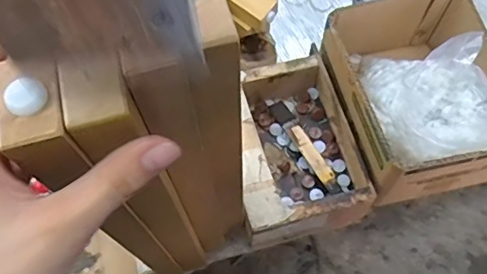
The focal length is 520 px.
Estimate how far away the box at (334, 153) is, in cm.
67.7
